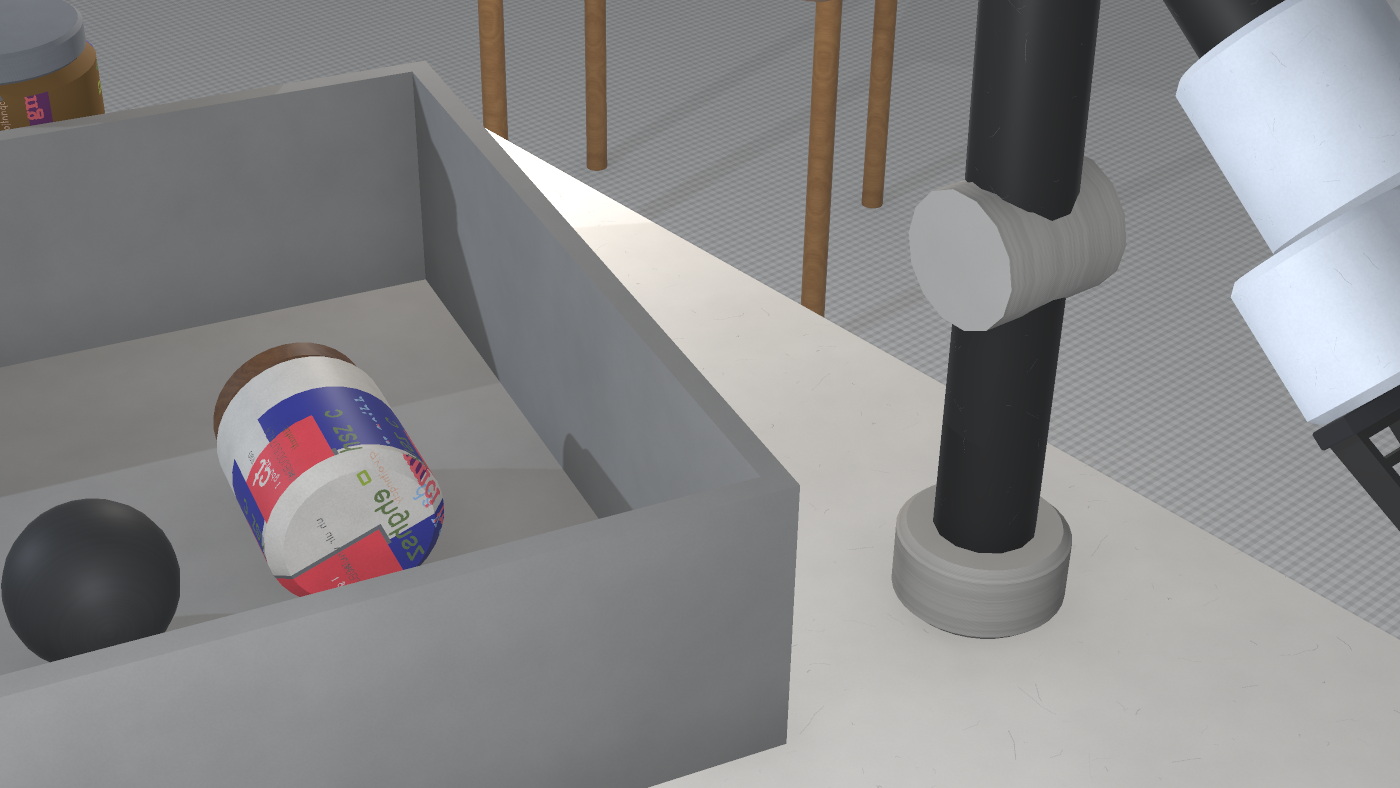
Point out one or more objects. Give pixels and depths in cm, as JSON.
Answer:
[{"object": "ball", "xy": [89, 579], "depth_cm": 75.6}]

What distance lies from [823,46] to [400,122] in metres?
1.203

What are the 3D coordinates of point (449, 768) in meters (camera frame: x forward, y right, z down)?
(0.702, -0.087, 0.129)

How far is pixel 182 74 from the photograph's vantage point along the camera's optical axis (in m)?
2.994

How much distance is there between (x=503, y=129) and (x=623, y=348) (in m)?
1.548

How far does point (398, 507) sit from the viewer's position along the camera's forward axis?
2.663ft

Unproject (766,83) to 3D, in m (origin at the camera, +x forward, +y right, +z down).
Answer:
(3.002, 0.098, -0.459)

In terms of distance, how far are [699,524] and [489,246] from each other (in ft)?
0.954

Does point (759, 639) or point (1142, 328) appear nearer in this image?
point (759, 639)

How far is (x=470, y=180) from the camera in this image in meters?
0.949

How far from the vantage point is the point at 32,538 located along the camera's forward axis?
0.767m

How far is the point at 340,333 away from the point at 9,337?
15.7 cm

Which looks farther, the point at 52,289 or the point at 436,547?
the point at 52,289

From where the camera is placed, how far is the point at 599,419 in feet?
2.808

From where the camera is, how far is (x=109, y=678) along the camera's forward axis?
0.621 metres

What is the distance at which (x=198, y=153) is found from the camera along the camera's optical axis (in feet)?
3.186

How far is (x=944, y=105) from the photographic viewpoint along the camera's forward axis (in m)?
2.947

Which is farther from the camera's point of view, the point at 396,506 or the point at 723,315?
the point at 723,315
